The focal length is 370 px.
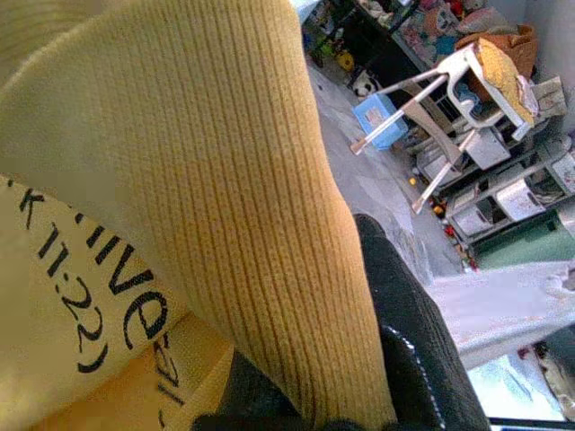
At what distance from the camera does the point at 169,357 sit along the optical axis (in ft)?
0.34

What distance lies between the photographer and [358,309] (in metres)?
0.06

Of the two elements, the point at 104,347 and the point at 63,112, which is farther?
the point at 104,347

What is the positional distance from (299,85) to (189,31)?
0.02 meters

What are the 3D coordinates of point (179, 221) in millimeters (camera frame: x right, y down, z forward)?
(-18, 2, 59)

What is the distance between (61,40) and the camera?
60mm

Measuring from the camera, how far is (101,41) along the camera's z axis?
0.192ft

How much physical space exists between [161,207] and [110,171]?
1.2 centimetres

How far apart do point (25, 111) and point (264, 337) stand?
62 mm

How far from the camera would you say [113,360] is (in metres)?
0.11

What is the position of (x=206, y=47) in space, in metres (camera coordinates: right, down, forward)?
(-0.013, -0.026, 0.057)

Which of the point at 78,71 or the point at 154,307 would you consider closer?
the point at 78,71

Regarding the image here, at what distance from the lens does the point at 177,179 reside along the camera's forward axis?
0.06 meters

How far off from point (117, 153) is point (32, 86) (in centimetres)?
2.2

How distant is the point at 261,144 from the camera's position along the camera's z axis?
5.7cm

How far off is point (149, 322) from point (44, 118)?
61 mm

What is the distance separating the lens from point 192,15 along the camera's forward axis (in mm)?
56

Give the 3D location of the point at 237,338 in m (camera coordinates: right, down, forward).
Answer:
(-0.008, 0.021, 0.060)

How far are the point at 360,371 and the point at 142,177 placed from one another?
46mm

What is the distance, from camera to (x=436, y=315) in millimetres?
61

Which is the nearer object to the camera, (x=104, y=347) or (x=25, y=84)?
(x=25, y=84)
